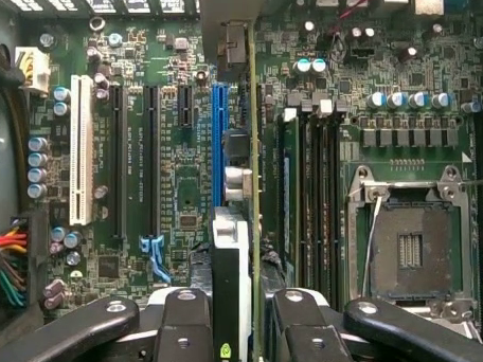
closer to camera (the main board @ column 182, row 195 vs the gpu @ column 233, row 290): The gpu.
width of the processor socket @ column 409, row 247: 8 centimetres.
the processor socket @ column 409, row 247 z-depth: 25 centimetres.
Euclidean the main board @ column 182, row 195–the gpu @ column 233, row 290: 13 centimetres.
